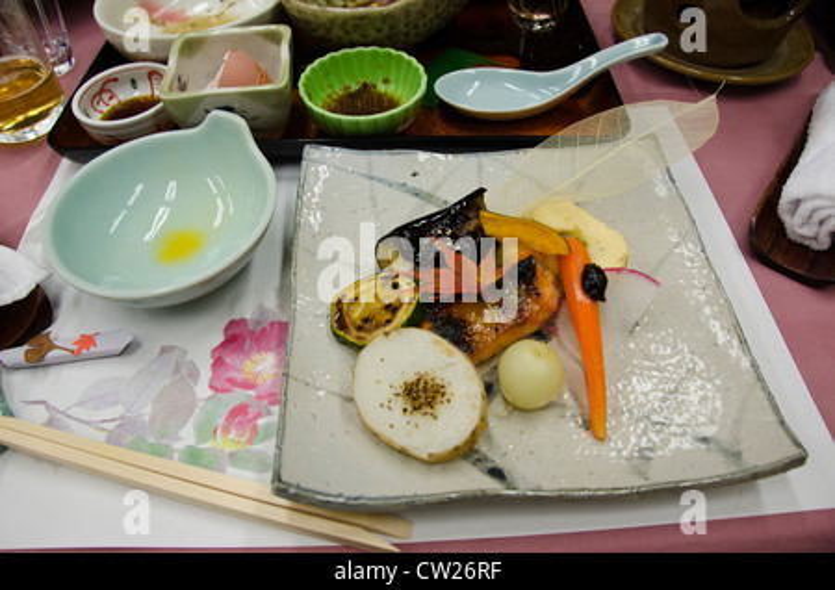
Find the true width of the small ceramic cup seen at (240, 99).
It measures about 3.0 in.
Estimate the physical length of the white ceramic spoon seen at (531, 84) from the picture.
Best guess, 5.5 in.
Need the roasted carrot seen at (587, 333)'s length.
3.6 in or so.
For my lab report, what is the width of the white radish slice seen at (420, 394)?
Close to 2.4 in.
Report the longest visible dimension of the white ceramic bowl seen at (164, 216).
around 5.0 in
